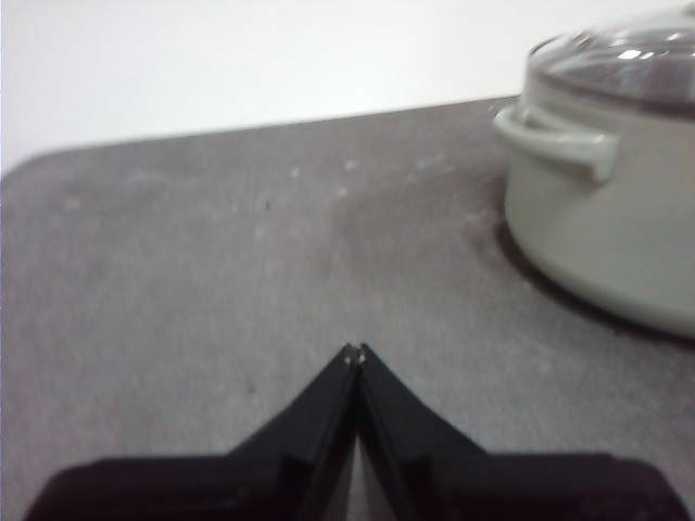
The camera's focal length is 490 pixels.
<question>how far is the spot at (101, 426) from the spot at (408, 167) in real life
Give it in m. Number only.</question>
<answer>0.384</answer>
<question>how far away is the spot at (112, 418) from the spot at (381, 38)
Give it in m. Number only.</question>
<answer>0.594</answer>
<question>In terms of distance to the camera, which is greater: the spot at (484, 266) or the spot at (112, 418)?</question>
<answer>spot at (484, 266)</answer>
